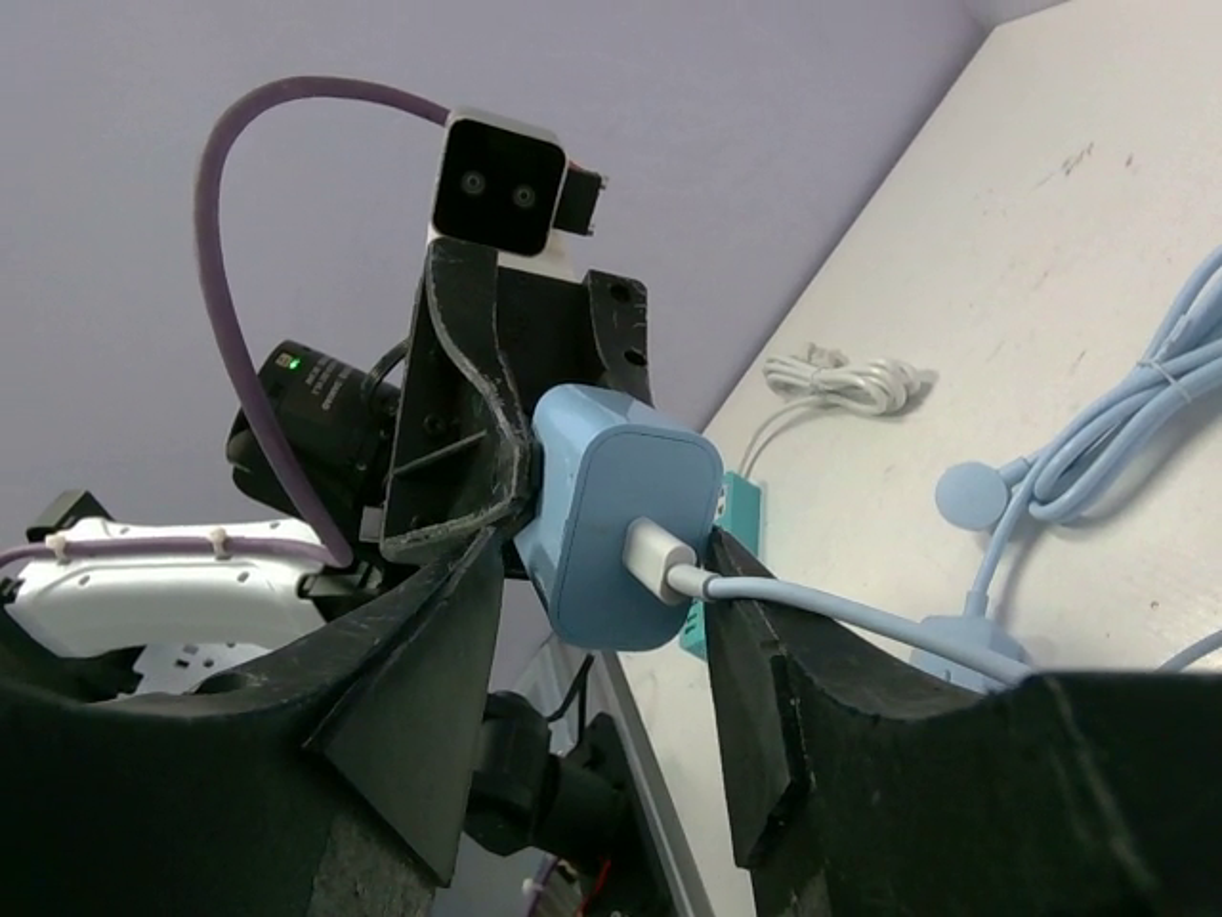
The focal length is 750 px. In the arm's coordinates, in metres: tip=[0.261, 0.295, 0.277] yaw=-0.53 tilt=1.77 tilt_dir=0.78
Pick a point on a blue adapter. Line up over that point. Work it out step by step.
Blue adapter: at (621, 463)
Spot straight below the gripper: (599, 547)
Error right in the image ≈ 0.023 m
Error up in the image ≈ -0.009 m (measured in the arm's xy plane; from this camera angle, the point appears above the landing spot)
Image right, in the arm's axes = (cos(yaw), sin(yaw)) = (cos(-0.53), sin(-0.53)) = (0.863, -0.506)
Image up, in the arm's axes = (-sin(yaw), cos(yaw)) = (0.506, 0.863)
Move = error right × image right + error up × image up = 0.023 × (0.863, -0.506) + (-0.009) × (0.506, 0.863) = (0.015, -0.019) m
Goal = tip + move = (0.261, 0.295) + (0.015, -0.019) = (0.276, 0.276) m
Length of the move = √(0.015² + (-0.019)²) = 0.024 m
Lined up before the move (within 0.02 m)? 0.024 ≥ 0.02, so no
